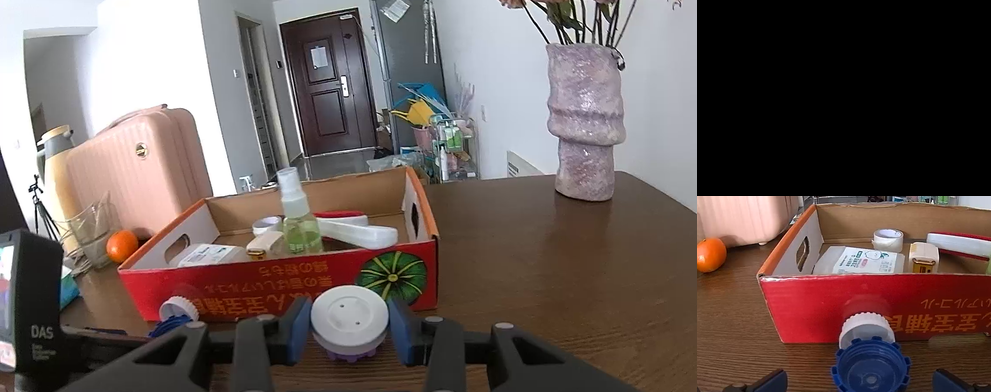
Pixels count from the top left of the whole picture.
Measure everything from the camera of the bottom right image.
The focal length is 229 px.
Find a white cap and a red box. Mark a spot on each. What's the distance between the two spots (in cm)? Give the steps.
White cap: at (867, 327), depth ≈ 16.4 cm
Red box: at (923, 301), depth ≈ 16.4 cm
Gap across the image ≈ 4.6 cm
Depth gap = 16.4 − 16.4 = 0.0 cm
Straight-line distance = √(gap across the image² + depth gap²) = √(4.6² + 0.0²) = 4.6 cm
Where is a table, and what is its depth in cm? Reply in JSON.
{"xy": [725, 325], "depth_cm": 22.5}
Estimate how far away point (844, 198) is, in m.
4.061
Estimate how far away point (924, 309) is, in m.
0.170
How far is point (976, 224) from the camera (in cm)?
34.0
